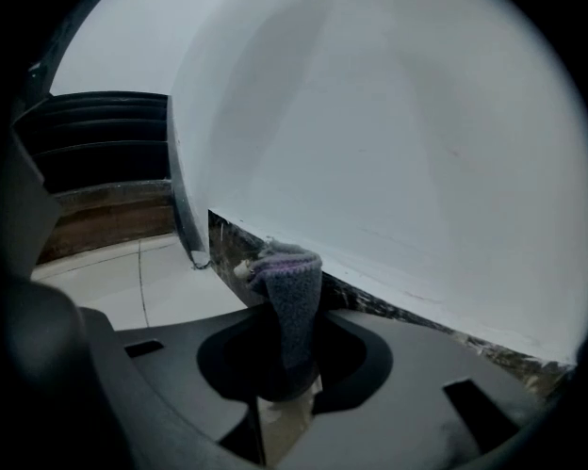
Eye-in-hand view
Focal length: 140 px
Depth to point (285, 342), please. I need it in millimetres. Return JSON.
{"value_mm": 91}

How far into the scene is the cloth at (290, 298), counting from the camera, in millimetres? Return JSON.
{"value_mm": 83}

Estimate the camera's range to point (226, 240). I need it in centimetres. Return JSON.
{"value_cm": 20.2}

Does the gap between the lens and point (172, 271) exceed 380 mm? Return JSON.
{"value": false}

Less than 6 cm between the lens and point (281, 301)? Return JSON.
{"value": false}

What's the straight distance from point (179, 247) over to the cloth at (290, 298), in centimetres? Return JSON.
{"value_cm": 36.6}

